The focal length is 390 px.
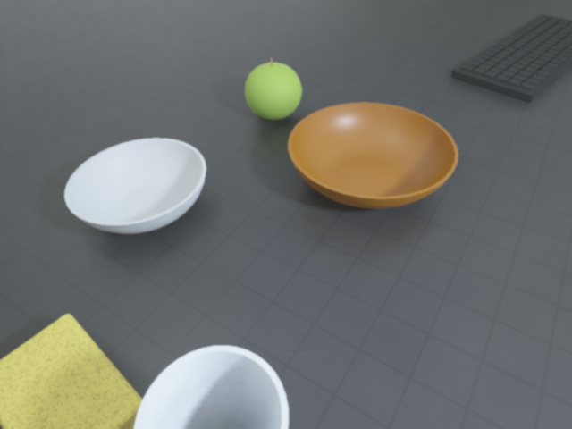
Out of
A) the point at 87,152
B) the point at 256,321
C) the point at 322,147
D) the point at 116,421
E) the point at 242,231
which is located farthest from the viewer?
the point at 87,152

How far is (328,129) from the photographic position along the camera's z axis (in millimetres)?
500

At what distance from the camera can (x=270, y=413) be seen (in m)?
0.221

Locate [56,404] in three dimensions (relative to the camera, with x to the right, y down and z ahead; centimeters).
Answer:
(-15.4, 12.8, 26.2)

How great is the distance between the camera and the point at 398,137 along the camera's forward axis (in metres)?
0.495

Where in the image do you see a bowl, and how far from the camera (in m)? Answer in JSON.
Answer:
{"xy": [137, 185], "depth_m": 0.465}

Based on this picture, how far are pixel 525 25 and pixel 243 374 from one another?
873mm

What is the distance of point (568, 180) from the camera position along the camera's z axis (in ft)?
1.489

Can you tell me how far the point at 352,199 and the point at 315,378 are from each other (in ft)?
0.550

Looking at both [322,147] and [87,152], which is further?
[87,152]

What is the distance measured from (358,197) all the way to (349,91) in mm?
312

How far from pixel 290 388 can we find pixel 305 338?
0.140 feet

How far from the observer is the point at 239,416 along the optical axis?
25.3cm

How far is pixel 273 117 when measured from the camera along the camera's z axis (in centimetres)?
54.7

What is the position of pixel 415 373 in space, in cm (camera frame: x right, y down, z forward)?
(9.9, 12.2, 30.0)

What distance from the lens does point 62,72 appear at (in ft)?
2.333

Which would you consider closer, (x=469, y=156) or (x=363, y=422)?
(x=363, y=422)

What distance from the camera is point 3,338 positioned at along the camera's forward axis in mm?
332
